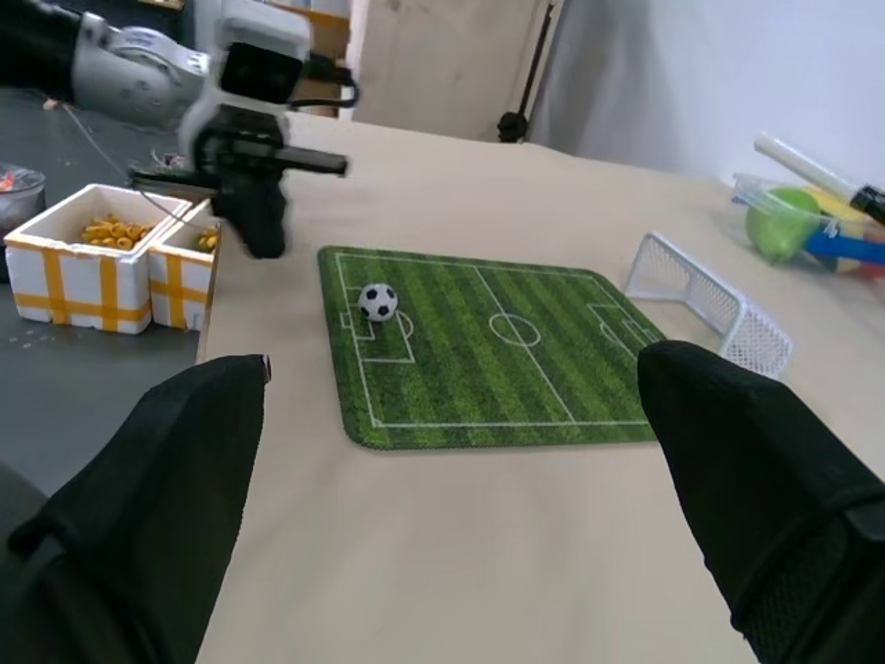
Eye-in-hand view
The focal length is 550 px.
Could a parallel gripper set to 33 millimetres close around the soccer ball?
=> Yes.
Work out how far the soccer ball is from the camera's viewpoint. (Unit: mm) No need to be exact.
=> Maybe 309 millimetres.
